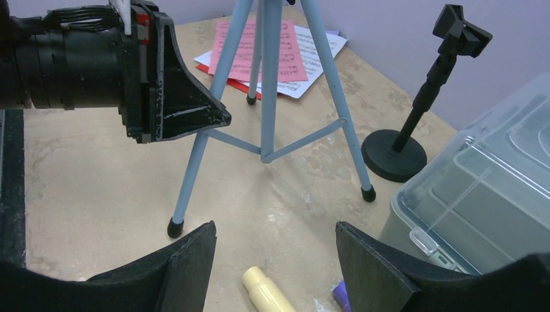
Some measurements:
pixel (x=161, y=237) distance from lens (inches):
14.5
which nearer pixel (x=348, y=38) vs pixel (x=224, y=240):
pixel (x=224, y=240)
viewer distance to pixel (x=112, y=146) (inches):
18.2
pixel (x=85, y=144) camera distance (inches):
18.2
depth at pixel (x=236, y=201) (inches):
16.1
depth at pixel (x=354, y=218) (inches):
15.9
